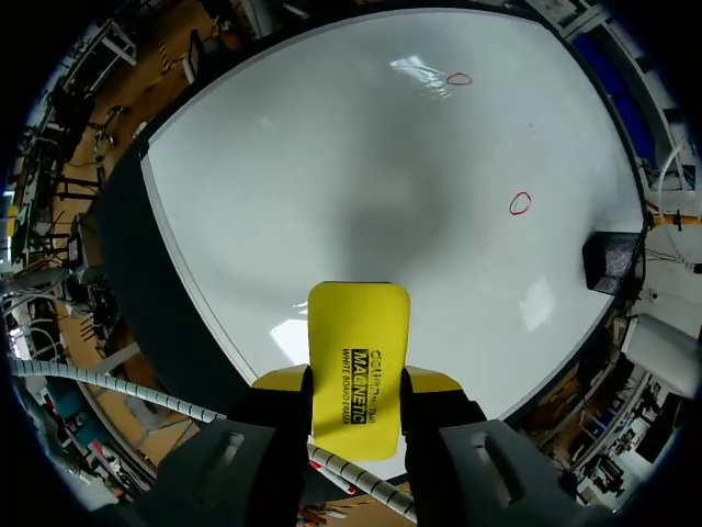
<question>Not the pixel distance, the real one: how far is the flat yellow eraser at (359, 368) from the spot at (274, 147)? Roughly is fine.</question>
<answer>About 20 centimeters, straight-line.</answer>
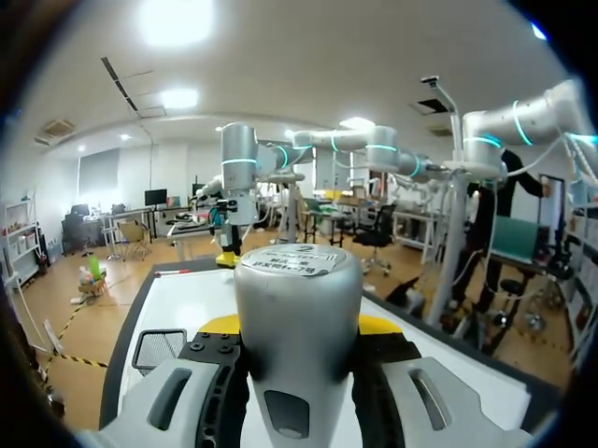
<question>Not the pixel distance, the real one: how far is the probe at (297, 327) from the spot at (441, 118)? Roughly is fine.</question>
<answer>About 424 centimeters, straight-line.</answer>
